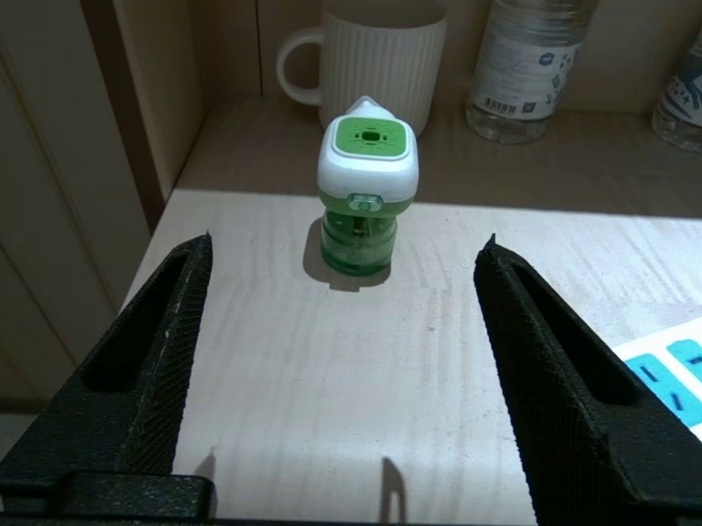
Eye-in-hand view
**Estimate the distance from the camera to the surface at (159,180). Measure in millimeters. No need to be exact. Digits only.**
303

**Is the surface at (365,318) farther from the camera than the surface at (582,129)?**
nope

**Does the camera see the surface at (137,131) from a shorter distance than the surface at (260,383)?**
nope

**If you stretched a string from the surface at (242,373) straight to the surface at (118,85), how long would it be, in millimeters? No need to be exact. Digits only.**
170

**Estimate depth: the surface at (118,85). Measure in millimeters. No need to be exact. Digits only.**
250

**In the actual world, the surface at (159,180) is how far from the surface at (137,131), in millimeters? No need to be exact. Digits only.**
37

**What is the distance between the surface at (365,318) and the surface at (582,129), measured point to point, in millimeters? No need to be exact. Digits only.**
277

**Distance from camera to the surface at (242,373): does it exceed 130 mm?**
yep

